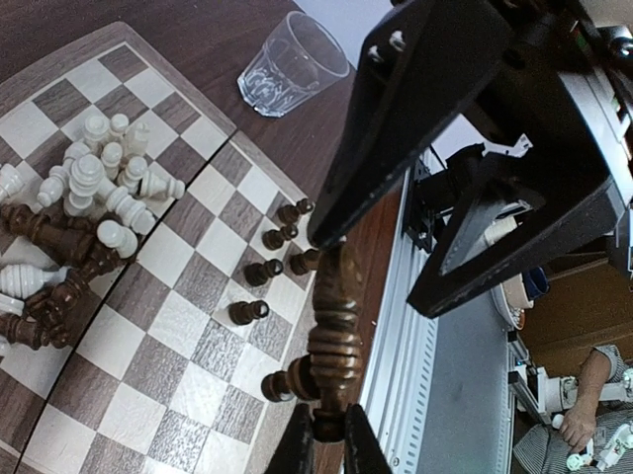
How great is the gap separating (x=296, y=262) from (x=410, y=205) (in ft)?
0.955

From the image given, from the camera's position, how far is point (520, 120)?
4.05 inches

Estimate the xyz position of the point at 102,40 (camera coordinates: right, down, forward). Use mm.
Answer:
(-167, -154, 178)

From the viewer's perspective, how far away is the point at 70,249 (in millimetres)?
124

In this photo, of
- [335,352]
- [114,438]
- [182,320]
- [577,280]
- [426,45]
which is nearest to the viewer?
[426,45]

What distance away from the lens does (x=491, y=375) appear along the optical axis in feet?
1.869

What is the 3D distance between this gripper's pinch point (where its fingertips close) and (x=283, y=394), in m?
0.021

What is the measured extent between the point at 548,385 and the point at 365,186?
1069 mm

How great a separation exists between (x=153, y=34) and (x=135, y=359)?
0.937 feet

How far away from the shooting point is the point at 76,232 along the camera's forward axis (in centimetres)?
12.8

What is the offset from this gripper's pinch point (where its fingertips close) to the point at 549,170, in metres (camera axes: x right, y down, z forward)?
(0.076, -0.079, 0.002)

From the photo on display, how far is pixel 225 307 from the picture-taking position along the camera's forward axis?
0.663ft

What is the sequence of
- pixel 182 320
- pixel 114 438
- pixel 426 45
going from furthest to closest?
pixel 182 320
pixel 114 438
pixel 426 45

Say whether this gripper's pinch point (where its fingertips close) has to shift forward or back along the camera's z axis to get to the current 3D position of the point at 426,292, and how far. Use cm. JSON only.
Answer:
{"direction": "forward", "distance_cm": 2.2}

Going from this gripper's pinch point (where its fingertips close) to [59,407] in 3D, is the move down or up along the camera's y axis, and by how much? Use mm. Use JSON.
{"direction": "down", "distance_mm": 24}

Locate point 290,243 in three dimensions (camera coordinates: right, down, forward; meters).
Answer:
(-0.028, -0.003, 0.261)

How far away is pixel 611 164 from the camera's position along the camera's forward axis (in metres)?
0.073

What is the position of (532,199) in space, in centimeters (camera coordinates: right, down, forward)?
(7.4, -1.7, 10.2)

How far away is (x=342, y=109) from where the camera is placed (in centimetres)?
45.4

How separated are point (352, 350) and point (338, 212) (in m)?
0.041

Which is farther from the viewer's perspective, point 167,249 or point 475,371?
point 475,371

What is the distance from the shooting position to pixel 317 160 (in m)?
0.368

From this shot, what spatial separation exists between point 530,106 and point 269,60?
25.7 centimetres

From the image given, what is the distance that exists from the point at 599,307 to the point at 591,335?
235 millimetres

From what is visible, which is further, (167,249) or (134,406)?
(167,249)

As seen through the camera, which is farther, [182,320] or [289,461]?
[182,320]

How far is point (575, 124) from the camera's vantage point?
0.231 ft
